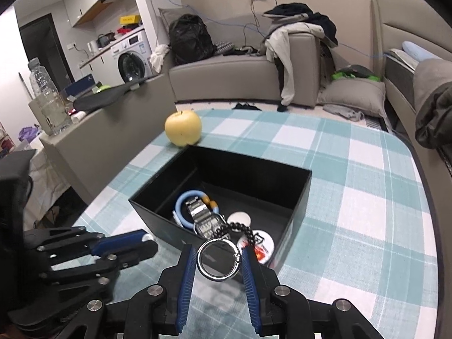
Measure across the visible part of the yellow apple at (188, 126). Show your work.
Real span ≈ 7.4 cm
Edge pixels: (165, 132), (202, 124)
Span in the image = √((202 − 165)² + (132 − 124)²) = 38 px
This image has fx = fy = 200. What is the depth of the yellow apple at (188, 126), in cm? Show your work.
Depth = focal length × real span ÷ span in the image = 200 × 7.4 ÷ 38 = 38.9 cm
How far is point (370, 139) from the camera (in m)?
0.325
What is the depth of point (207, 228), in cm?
23.9
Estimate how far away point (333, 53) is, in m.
1.197
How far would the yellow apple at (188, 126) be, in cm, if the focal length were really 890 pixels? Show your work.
Depth = focal length × real span ÷ span in the image = 890 × 7.4 ÷ 38 = 173.3 cm
